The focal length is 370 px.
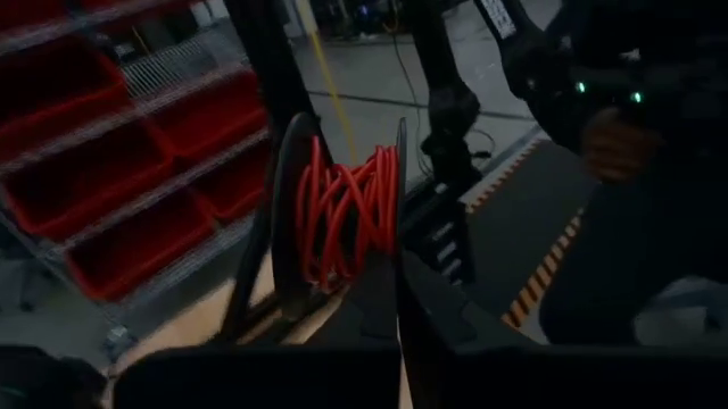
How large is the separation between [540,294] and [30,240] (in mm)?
1932

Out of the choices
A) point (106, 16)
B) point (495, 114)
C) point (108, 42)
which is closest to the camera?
point (106, 16)

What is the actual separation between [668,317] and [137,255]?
2.013 metres

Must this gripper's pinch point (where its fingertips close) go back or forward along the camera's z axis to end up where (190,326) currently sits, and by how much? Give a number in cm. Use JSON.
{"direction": "forward", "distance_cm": 43.4}

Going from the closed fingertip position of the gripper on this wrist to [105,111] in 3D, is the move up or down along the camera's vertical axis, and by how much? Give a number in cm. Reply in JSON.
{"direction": "up", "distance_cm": 37.5}

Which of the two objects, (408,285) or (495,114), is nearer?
(408,285)

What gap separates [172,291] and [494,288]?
1515mm

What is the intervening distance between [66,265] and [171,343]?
138.0 centimetres

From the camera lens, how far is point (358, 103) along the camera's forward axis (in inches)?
149.72

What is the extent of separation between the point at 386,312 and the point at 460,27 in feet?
17.074

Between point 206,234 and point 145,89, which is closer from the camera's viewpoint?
point 145,89

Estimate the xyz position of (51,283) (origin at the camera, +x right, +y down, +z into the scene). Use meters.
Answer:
(-2.151, 0.519, 2.487)

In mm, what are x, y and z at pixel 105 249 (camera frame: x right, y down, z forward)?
(-1171, 188, 1634)

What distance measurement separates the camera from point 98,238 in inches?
63.87

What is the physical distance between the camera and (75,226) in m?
1.415

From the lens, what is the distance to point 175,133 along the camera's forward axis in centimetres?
162.6

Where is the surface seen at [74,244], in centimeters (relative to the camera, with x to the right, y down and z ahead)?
(-116.2, 14.8, 144.8)

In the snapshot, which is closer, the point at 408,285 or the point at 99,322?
the point at 408,285

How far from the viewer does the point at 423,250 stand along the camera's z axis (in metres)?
0.594

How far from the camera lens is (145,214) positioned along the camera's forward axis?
67.05 inches

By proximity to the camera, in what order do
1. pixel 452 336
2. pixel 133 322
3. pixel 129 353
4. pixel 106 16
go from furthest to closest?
pixel 133 322
pixel 106 16
pixel 129 353
pixel 452 336

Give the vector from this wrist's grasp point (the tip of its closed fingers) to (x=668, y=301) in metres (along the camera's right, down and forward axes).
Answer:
(0.875, 0.257, 0.957)

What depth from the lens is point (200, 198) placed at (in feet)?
5.861

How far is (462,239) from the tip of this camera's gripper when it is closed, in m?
0.560

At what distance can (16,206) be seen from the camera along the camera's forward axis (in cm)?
133.1

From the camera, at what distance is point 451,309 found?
71 mm

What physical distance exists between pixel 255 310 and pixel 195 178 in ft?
4.647
